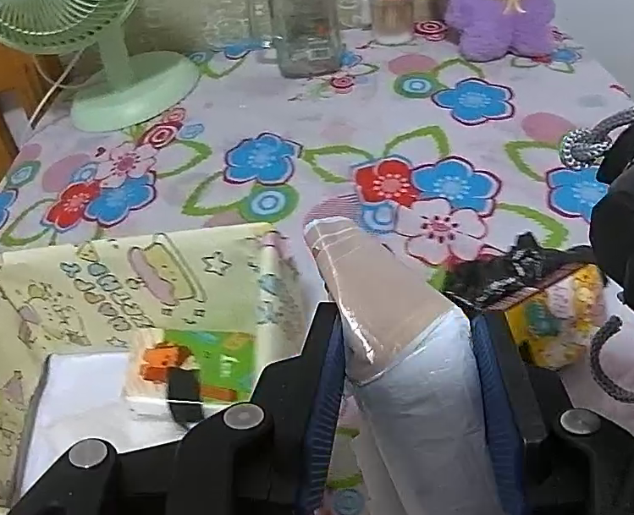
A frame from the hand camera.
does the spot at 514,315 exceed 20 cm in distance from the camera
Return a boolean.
True
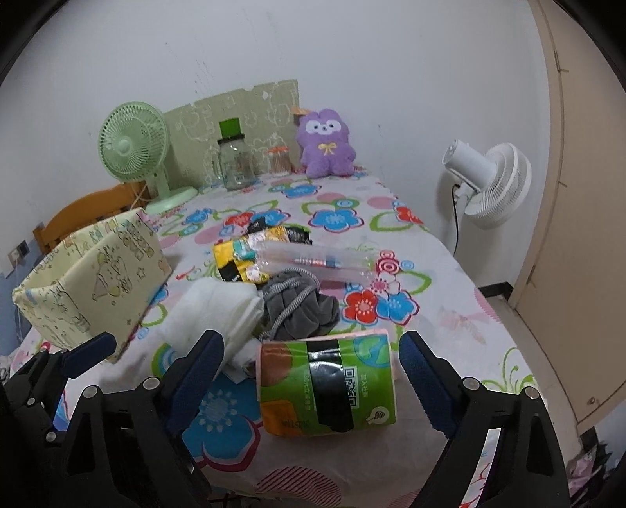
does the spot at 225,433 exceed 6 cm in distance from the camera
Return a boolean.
True
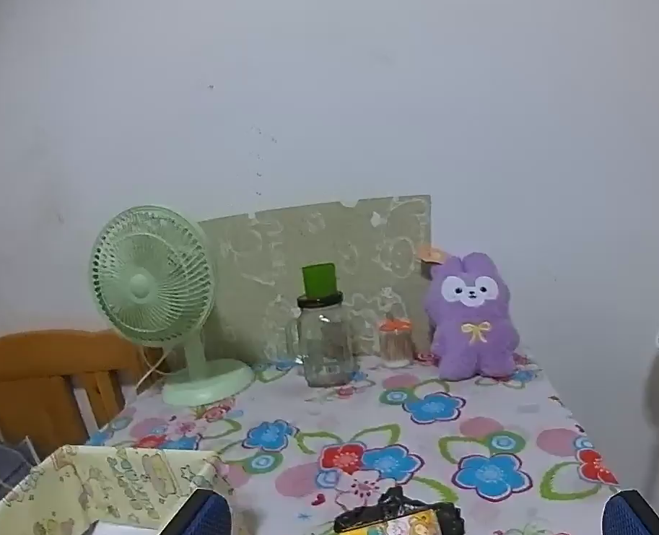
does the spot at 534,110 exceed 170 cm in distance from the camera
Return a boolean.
False
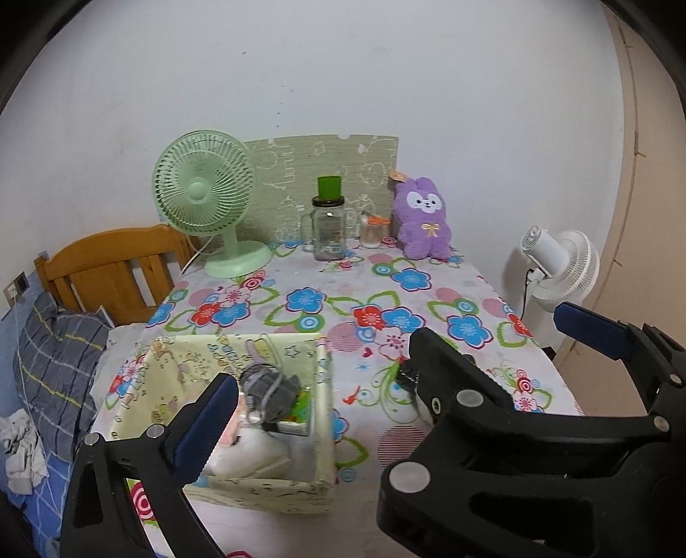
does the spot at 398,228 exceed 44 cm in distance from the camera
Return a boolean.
True
